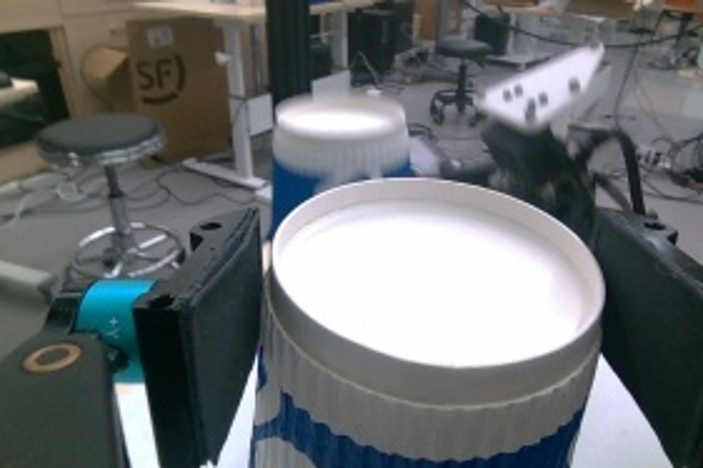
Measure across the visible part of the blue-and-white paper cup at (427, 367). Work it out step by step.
Physical size ≈ 5.3 cm
Endpoints: (261, 351), (589, 384)
Apparent size = √((589 − 261)² + (384 − 351)²) = 330 px
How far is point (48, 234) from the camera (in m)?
1.957
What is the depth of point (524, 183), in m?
0.286
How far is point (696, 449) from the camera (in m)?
0.074
